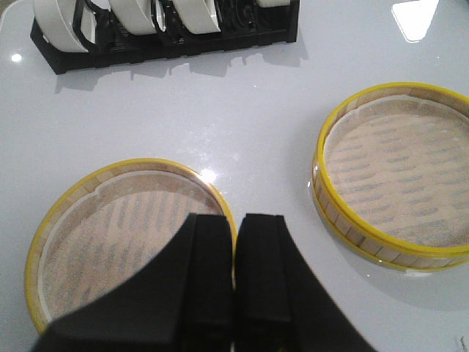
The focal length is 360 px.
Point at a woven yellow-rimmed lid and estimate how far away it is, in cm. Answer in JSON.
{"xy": [391, 161], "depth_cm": 43.5}
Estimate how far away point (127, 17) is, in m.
0.534
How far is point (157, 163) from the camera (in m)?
0.429
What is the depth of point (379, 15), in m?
0.611
